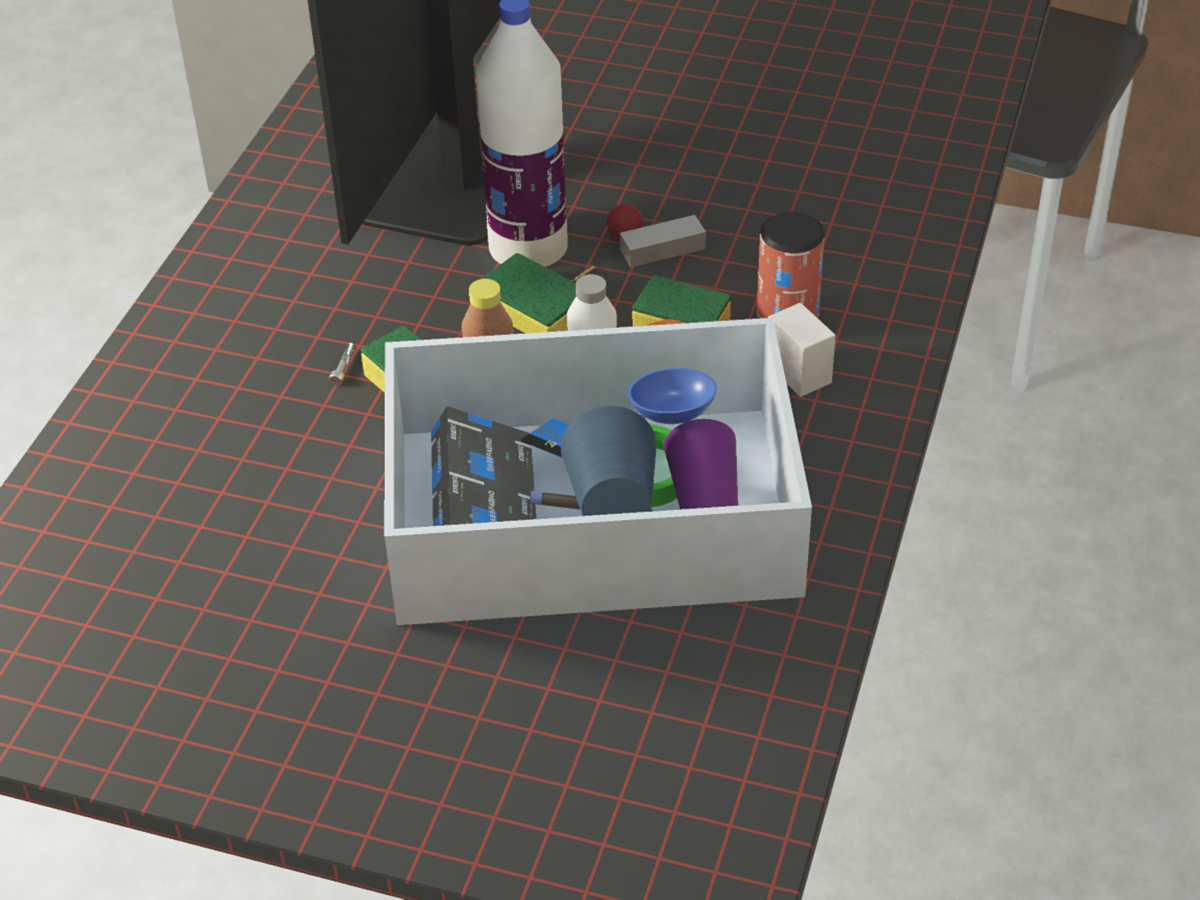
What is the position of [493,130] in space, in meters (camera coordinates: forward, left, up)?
(2.132, 0.111, 0.334)

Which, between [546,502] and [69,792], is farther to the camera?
[546,502]

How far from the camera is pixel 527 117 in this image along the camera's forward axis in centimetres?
211.0

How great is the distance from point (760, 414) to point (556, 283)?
0.905 feet

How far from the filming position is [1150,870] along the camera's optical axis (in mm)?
2675

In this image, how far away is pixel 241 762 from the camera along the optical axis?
177.5cm

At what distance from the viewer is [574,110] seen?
2467mm

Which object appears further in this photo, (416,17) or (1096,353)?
(1096,353)

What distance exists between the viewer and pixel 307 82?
252.2 centimetres

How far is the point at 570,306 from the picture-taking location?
2.154 metres

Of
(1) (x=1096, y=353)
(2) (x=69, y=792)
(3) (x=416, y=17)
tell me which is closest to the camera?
(2) (x=69, y=792)

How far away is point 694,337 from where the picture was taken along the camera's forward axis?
78.74 inches

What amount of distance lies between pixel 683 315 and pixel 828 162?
36.5 cm

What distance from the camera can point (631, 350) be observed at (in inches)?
78.97

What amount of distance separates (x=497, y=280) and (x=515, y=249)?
0.062m

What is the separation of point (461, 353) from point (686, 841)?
1.807 ft

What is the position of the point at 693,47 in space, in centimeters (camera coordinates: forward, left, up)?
(255.9, -11.7, 50.6)
